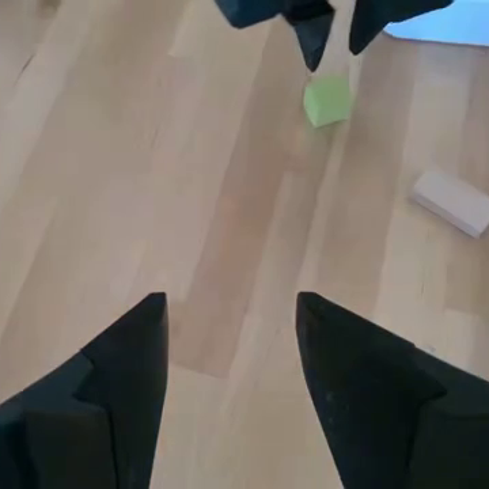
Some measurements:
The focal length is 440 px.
For the fingertips to be even with the light green block @ (328, 102), the arm must advance 31.6 centimetres.
Aiming the tool tip at the light green block @ (328, 102) without moving forward requires 10.7 centimetres right and 3.5 centimetres up.
